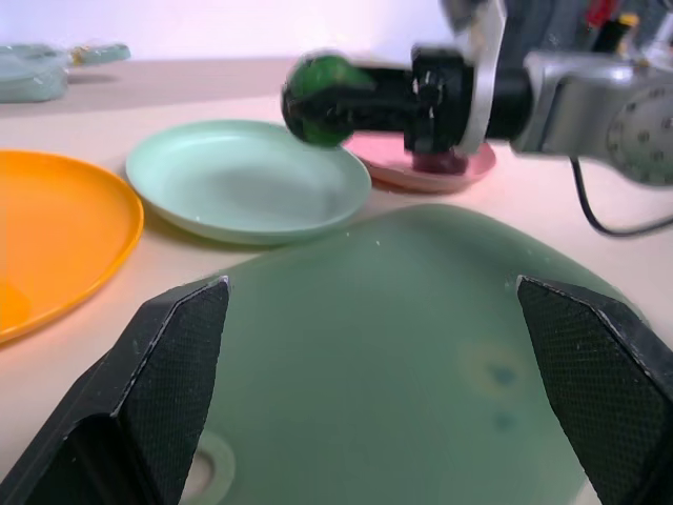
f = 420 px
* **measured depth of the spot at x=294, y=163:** 39.5 cm
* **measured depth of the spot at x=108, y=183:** 30.1 cm
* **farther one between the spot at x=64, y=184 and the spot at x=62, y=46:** The spot at x=62, y=46
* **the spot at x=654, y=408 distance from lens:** 6.1 cm
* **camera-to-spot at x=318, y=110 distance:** 25.3 cm
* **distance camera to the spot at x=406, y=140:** 26.9 cm
